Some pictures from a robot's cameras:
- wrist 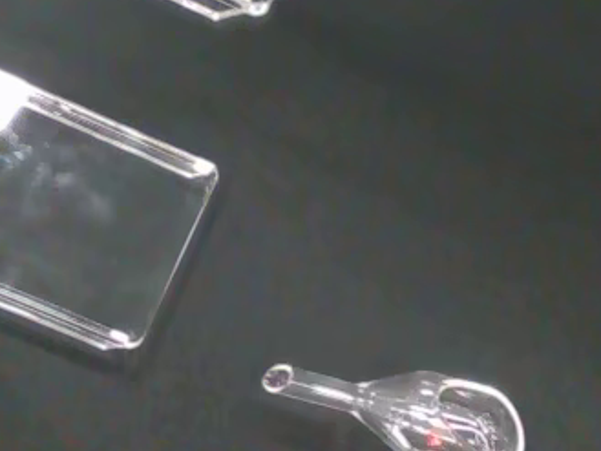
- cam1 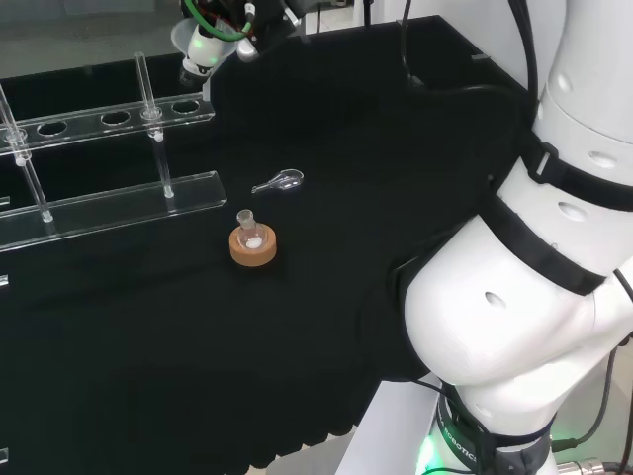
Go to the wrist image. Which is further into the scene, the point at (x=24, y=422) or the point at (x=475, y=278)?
the point at (x=475, y=278)
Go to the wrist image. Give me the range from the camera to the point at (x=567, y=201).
53.8 cm
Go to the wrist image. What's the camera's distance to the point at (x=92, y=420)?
41.5 cm
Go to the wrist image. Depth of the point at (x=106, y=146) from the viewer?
47.7 cm
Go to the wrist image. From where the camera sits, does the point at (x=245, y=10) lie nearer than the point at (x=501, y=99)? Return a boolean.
true
